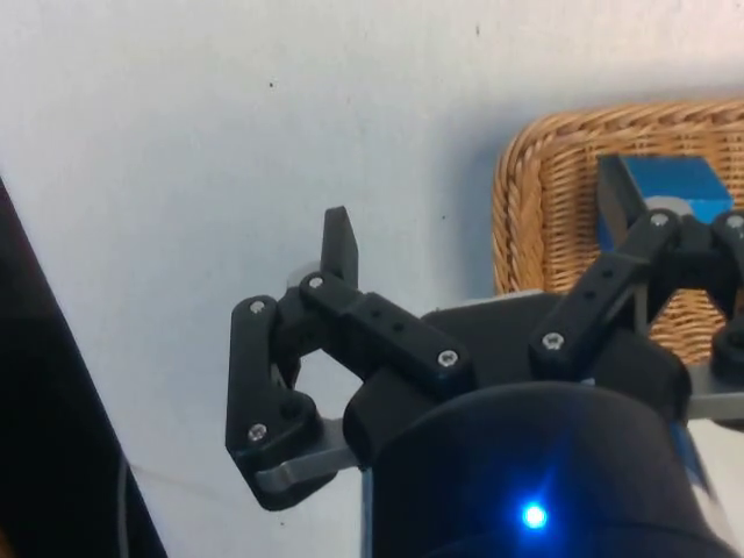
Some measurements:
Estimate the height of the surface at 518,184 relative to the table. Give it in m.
Its height is 0.064 m.
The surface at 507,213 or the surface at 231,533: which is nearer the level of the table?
It's the surface at 231,533.
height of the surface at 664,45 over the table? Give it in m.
Its height is 0.000 m.
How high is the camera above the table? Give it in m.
It's 0.375 m up.
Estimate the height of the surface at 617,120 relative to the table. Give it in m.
It's 0.059 m up.
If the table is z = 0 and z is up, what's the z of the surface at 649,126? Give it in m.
It's 0.060 m up.
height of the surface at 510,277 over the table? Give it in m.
It's 0.063 m up.
